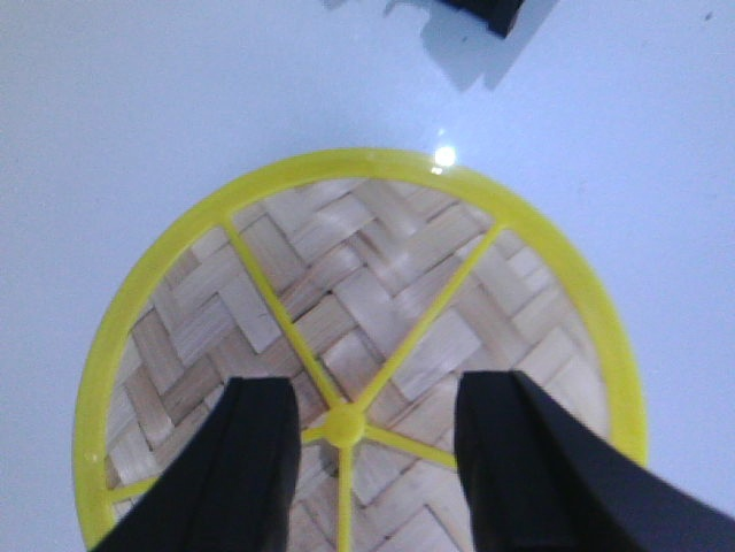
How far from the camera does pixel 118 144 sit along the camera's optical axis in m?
0.40

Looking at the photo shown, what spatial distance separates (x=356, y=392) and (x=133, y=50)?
1.136 feet

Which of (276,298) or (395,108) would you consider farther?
(395,108)

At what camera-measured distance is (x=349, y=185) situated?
0.23m

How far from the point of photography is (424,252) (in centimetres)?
21.2

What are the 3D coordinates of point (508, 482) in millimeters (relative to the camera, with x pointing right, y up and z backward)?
(21, -31, -82)

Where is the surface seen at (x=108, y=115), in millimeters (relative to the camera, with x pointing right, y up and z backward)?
(-183, 106, -410)

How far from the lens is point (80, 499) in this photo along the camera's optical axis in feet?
0.69

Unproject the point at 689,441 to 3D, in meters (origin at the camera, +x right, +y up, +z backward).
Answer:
(0.198, -0.108, -0.347)

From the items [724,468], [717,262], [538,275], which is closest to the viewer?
[538,275]

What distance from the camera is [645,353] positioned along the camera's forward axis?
1.181 feet

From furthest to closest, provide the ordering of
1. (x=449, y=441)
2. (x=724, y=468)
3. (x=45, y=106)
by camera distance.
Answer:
(x=45, y=106) → (x=724, y=468) → (x=449, y=441)

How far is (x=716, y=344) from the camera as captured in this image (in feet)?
1.18

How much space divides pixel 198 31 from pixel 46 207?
0.17 metres

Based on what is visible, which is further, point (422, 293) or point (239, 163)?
point (239, 163)

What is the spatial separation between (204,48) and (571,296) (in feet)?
1.09

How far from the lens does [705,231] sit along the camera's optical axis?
37.9 centimetres

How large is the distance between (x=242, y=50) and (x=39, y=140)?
0.519ft

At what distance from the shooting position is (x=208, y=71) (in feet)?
1.37

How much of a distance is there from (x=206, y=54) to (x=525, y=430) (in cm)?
40.1

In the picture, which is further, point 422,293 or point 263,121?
point 263,121

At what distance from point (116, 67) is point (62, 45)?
46mm

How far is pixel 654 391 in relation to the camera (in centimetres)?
35.4
